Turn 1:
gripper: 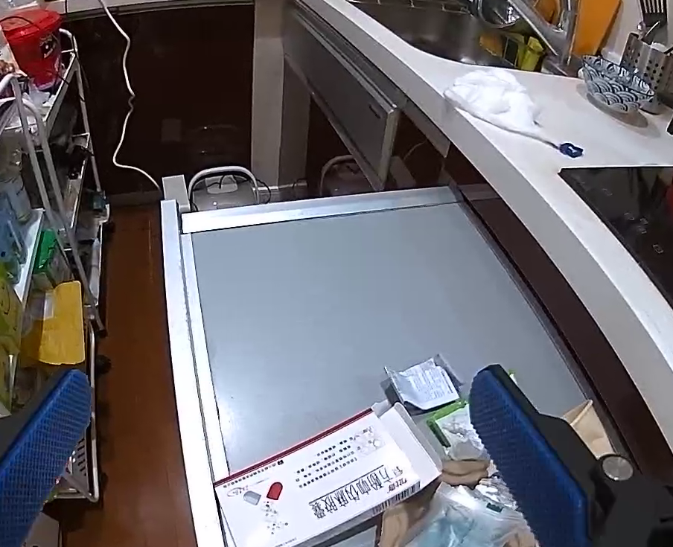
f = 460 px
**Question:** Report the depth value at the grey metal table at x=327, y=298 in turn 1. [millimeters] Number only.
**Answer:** 458

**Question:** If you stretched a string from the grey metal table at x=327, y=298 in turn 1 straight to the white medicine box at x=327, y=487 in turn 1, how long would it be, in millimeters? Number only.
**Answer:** 211

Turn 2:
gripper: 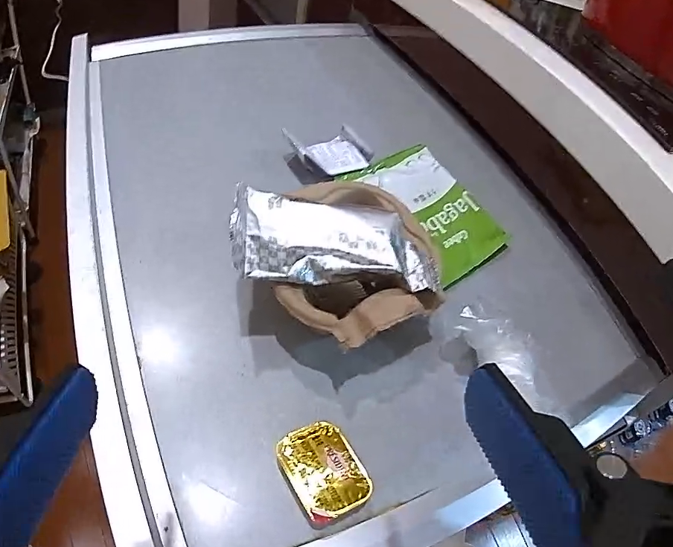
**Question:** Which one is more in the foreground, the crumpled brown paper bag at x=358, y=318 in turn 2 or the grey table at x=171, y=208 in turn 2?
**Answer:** crumpled brown paper bag

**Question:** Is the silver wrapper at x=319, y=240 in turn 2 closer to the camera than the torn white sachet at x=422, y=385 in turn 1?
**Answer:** Yes

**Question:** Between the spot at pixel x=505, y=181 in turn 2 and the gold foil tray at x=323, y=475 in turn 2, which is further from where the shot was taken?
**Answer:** spot at pixel x=505, y=181 in turn 2

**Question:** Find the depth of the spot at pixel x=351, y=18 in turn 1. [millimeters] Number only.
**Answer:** 785

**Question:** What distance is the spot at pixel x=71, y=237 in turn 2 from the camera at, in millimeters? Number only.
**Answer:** 257

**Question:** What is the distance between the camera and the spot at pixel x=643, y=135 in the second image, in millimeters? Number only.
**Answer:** 288

